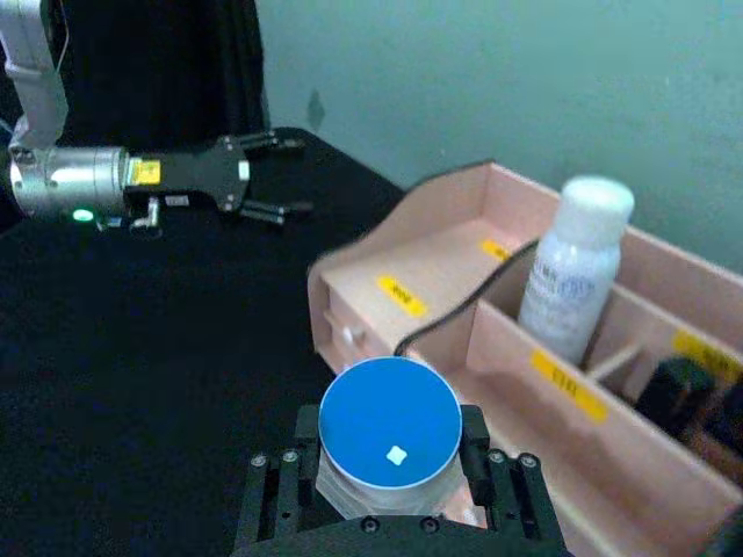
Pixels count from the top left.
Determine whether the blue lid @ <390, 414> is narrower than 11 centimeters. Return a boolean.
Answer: true
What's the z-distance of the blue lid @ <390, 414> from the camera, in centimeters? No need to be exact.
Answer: Roughly 15 centimeters.
